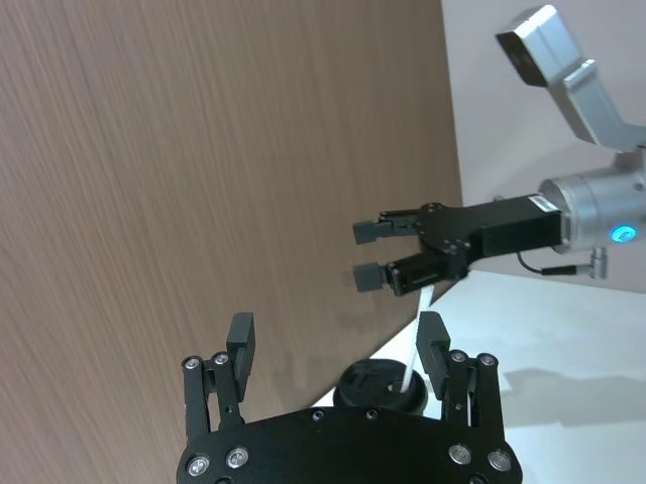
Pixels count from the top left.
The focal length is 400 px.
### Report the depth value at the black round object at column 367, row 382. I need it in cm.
37.8cm

